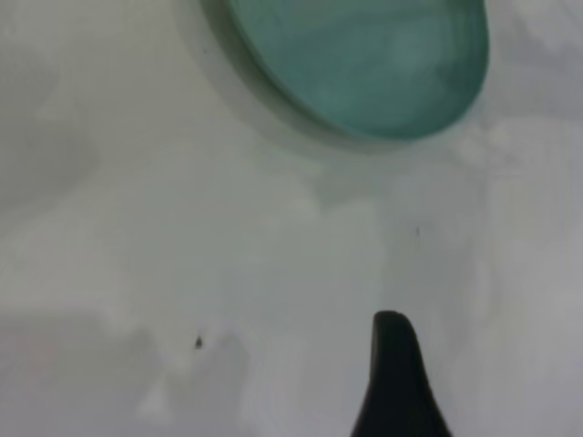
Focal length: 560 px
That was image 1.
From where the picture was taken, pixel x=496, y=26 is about 43.2 cm away.
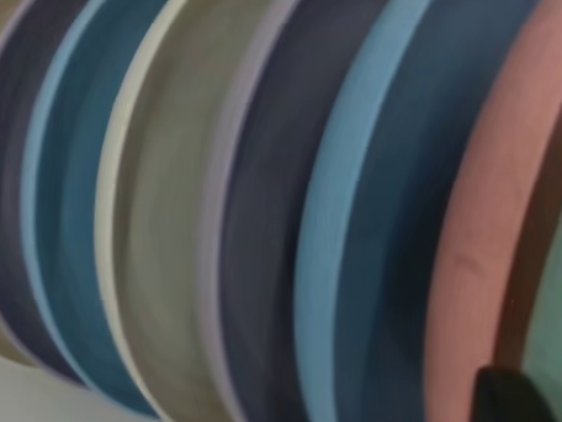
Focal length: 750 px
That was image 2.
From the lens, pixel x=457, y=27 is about 18.3 cm away.
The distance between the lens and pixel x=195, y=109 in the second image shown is 22.0 cm.
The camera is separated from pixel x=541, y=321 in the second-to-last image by 39.3 cm.
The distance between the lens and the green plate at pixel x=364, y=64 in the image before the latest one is 35.1 cm.
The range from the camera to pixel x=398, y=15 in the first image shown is 37.3 cm.
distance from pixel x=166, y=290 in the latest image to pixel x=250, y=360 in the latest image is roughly 3.6 cm
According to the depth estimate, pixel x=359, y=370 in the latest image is 18.4 cm from the camera.
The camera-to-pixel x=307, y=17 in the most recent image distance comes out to 19.6 cm.
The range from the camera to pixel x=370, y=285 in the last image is 17.9 cm.
